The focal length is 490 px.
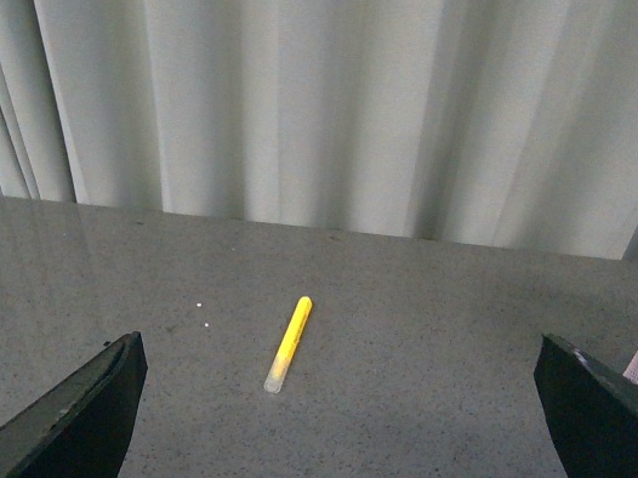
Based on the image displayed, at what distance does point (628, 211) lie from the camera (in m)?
0.654

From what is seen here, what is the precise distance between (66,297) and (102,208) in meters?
0.219

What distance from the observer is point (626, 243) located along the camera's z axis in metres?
0.677

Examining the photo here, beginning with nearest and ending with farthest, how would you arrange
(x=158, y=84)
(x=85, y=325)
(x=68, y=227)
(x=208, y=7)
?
(x=85, y=325) < (x=208, y=7) < (x=158, y=84) < (x=68, y=227)

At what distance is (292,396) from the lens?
0.431 meters

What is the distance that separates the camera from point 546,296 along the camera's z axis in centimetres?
60.2

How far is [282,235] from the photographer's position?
680 millimetres

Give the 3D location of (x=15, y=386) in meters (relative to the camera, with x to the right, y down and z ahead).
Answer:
(-0.272, 0.132, 0.412)

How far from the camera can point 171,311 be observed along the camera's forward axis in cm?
52.0

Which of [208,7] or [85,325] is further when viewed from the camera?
[208,7]

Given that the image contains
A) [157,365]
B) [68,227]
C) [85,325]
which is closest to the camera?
[157,365]

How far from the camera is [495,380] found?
47.0 centimetres

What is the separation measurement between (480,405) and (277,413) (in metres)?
0.184

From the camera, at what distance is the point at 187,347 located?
0.474 meters

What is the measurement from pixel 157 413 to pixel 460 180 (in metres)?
0.481

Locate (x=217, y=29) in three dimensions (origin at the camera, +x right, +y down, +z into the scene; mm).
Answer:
(-122, -252, 581)

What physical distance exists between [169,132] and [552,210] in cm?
53.5

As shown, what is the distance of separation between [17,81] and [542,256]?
74.7 centimetres

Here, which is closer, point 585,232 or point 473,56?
point 473,56

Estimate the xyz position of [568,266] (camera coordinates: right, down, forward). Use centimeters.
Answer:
(33.6, 3.7, 66.9)

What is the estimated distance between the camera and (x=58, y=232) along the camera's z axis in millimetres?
641

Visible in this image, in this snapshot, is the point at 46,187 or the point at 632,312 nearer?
the point at 632,312

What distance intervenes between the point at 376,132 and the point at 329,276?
7.57 inches
